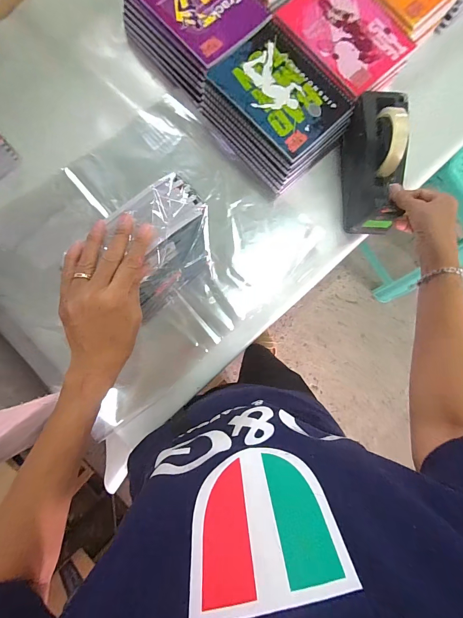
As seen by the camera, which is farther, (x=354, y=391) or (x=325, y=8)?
(x=354, y=391)

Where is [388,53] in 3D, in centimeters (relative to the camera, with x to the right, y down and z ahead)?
(24.5, -39.9, 49.4)

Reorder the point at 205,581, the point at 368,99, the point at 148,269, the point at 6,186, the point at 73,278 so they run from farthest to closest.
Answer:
the point at 6,186 > the point at 368,99 > the point at 148,269 > the point at 73,278 > the point at 205,581

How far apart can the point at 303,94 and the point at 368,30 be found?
0.514 feet

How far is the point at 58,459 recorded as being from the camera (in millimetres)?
295

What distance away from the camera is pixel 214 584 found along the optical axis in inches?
7.20

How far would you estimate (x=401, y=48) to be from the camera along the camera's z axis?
1.616 ft

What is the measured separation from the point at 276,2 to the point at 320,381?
1.112m

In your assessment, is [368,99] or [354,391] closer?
[368,99]

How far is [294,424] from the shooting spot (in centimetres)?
30.8

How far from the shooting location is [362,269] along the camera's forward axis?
125.3 centimetres

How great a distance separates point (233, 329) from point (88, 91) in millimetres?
473

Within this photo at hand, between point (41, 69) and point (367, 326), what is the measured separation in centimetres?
122.8

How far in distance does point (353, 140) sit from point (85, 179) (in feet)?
1.421

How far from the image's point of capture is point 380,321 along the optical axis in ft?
4.115

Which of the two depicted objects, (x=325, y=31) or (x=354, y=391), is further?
(x=354, y=391)

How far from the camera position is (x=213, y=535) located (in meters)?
0.210

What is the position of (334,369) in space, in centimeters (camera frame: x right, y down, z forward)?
(40.9, 23.9, 125.8)

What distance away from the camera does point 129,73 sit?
0.536 m

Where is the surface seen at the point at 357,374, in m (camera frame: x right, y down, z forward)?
(0.495, 0.257, 1.246)

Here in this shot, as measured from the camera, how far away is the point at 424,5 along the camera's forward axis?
1.647 feet

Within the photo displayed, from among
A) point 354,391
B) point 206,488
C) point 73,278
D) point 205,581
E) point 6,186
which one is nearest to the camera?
point 205,581

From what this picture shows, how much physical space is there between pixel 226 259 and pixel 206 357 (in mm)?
165
